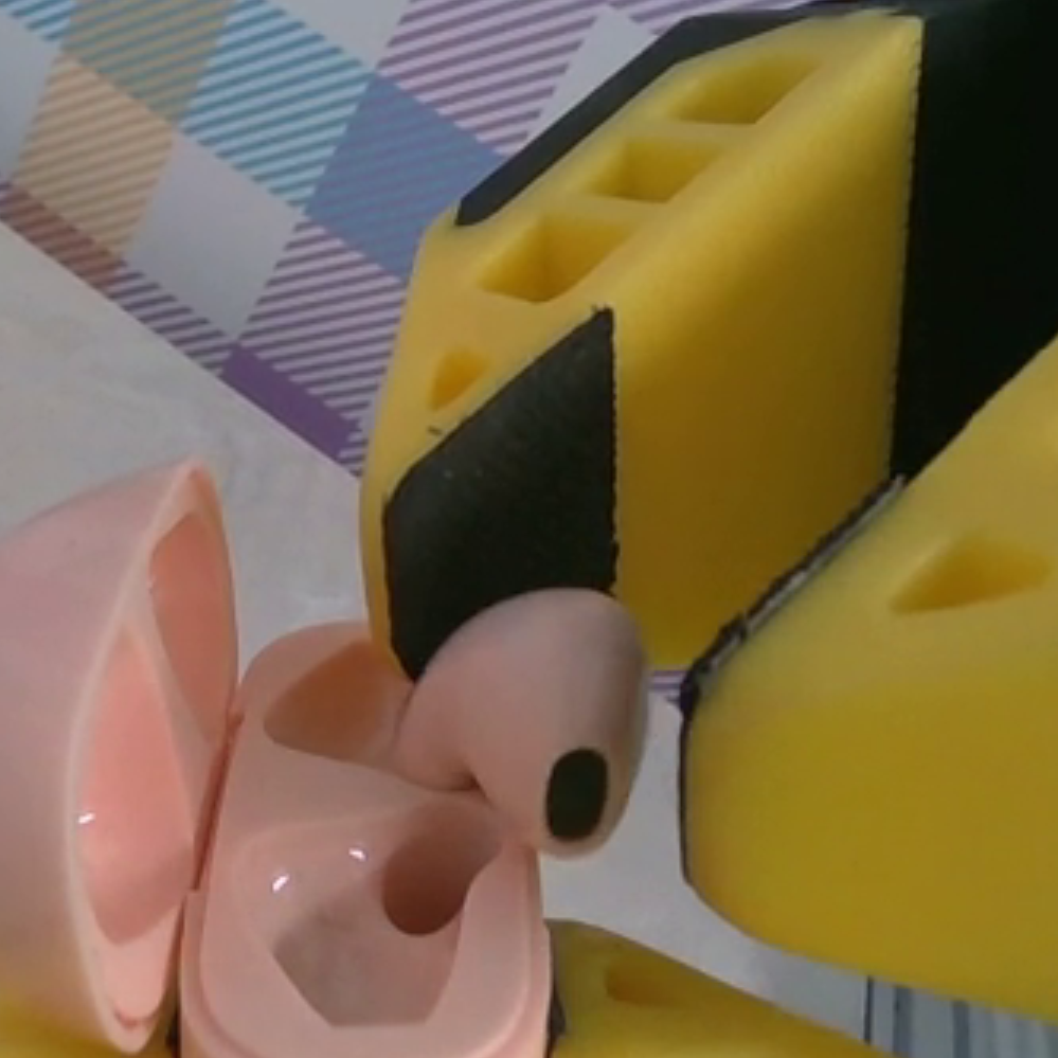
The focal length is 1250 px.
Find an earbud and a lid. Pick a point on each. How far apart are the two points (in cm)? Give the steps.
Earbud: pixel (525, 713), depth: about 7.5 cm
Lid: pixel (52, 703), depth: about 6.0 cm
Offset in the image plane: about 2.5 cm
Depth offset = 7.5 - 6.0 = 1.5 cm
Distance = sqrt(offset in the image plane^2 + depth offset^2) = sqrt(2.5^2 + 1.5^2) = 2.9 cm
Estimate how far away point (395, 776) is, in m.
0.08
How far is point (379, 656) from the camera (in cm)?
9.2
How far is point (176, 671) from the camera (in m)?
0.08
